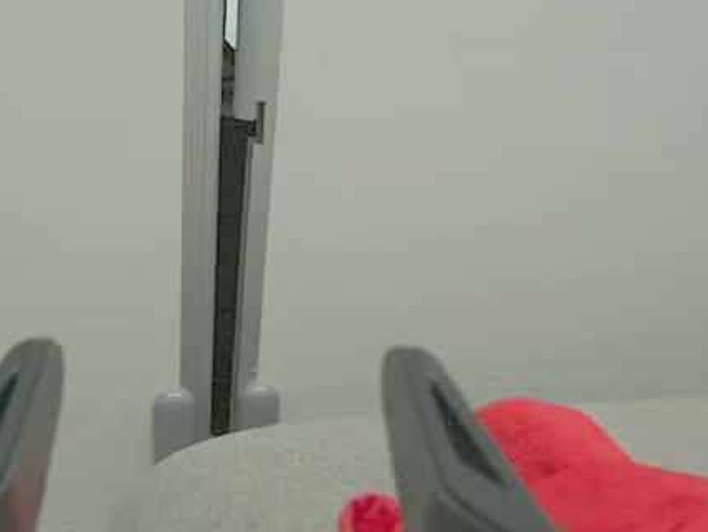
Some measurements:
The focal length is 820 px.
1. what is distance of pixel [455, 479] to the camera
About 0.083 m.
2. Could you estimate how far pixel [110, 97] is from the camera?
About 0.638 m.
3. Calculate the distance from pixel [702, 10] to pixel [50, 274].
About 0.621 m.
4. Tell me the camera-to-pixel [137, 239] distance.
About 0.685 m.
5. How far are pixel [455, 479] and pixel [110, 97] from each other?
About 0.611 m.
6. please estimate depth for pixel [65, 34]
About 0.610 m.
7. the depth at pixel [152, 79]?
About 0.646 m.
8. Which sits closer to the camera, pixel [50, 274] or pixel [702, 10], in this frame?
Pixel [50, 274].
